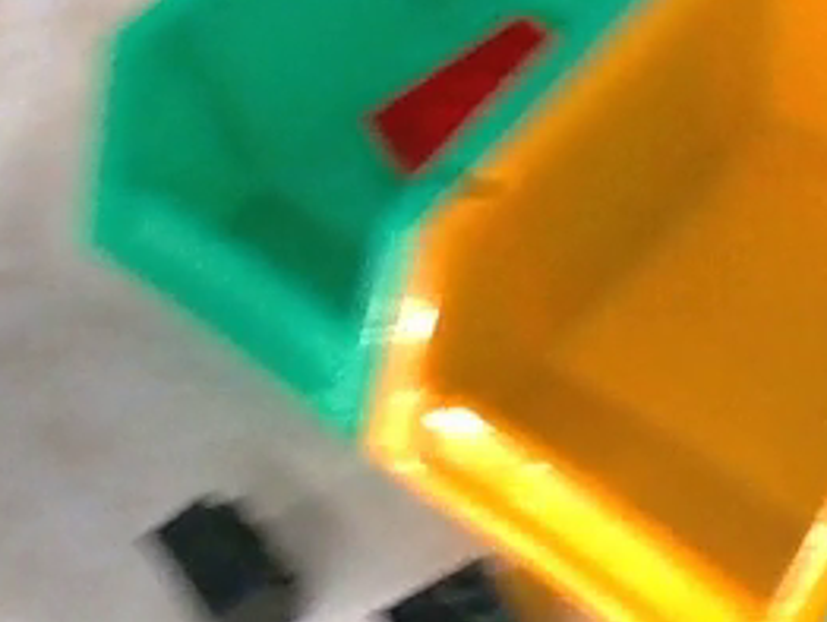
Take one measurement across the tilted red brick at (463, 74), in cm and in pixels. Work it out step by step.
Physical size ≈ 6.3 cm
Endpoints: (385, 154), (521, 17)
Size in the image = √((521 − 385)² + (154 − 17)²) = 193 px
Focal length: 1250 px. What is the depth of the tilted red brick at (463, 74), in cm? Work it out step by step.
Distance = focal length × physical size / size in the image = 1250 × 6.3 / 193 = 40.8 cm
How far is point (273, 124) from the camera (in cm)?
39.9
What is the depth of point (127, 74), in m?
0.347
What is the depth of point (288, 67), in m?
0.394
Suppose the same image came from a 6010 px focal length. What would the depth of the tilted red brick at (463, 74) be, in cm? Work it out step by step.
Distance = focal length × physical size / size in the image = 6010 × 6.3 / 193 = 196.2 cm
